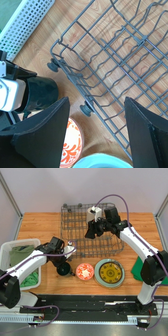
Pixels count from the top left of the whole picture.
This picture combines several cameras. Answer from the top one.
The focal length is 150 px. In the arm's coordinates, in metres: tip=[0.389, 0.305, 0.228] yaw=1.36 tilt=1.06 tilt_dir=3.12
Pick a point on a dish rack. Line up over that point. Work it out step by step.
Dish rack: pixel (159, 52)
Spot straight below the gripper: (126, 103)
Error right in the image ≈ 0.077 m
Error up in the image ≈ 0.108 m
Image right, in the arm's axes = (cos(yaw), sin(yaw)) = (cos(1.36), sin(1.36)) = (0.209, 0.978)
Image up, in the arm's axes = (-sin(yaw), cos(yaw)) = (-0.978, 0.209)
Move = error right * image right + error up * image up = 0.077 * (0.209, 0.978) + 0.108 * (-0.978, 0.209) = (-0.090, 0.098) m
Goal = tip + move = (0.389, 0.305) + (-0.090, 0.098) = (0.299, 0.403) m
Distance to move = sqrt((-0.090)^2 + 0.098^2) = 0.133 m
Lined up already (within 0.02 m)? 0.133 >= 0.02, so no
